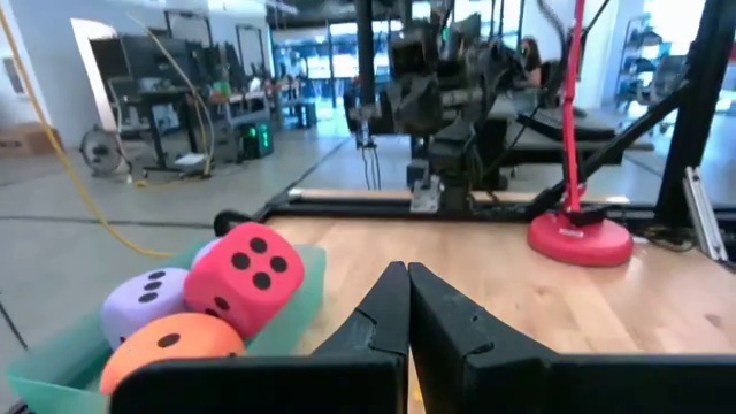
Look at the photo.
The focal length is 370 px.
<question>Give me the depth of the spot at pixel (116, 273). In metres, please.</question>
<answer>2.137 metres.</answer>
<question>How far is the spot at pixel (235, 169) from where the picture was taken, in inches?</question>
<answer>162.9 inches.</answer>
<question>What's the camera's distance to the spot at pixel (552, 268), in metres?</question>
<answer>0.517 metres.</answer>
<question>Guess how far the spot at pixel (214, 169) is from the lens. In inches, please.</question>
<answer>164.5 inches.</answer>
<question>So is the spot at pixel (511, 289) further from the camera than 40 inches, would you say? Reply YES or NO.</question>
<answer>NO.</answer>
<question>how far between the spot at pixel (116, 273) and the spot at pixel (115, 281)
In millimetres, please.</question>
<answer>100 millimetres.</answer>
